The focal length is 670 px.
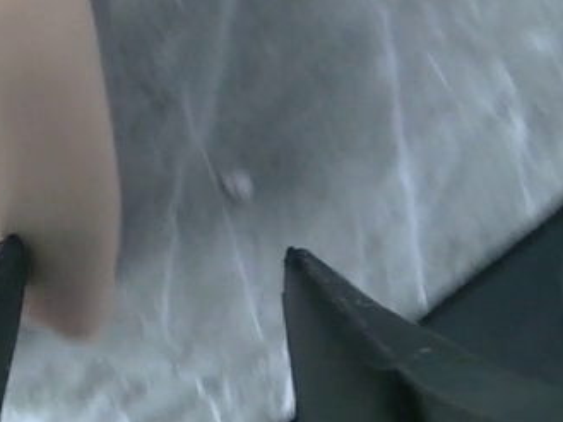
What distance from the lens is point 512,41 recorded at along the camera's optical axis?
0.184m

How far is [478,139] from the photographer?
193mm

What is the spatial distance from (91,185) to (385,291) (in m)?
0.094

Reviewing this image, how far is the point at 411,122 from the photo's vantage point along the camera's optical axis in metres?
0.183

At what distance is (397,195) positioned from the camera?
0.191 meters

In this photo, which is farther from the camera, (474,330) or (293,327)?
(474,330)

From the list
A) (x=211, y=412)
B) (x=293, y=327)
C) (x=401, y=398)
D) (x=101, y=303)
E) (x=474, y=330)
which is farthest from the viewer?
(x=474, y=330)

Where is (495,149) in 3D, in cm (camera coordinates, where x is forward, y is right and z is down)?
(19.7, 5.9, -1.7)

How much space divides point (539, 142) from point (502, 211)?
0.022 meters

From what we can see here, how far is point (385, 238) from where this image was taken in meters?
0.196

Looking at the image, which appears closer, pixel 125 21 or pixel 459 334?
pixel 125 21

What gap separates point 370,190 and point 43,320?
9.4cm

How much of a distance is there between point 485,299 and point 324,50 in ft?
0.323

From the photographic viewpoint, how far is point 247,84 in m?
0.162

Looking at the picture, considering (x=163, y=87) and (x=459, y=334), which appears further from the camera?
(x=459, y=334)

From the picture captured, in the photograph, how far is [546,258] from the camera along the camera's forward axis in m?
0.219

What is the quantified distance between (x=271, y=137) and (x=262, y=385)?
77mm

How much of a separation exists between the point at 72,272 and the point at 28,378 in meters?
0.035

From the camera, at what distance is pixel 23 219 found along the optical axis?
6.02 inches

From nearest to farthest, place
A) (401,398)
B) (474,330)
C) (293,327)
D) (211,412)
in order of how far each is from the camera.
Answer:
(401,398) < (293,327) < (211,412) < (474,330)

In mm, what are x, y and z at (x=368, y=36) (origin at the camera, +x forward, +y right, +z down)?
(169, 21, -43)

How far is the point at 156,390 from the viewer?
190 millimetres

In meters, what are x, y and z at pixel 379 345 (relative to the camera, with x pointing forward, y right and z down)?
(0.094, 0.013, 0.018)
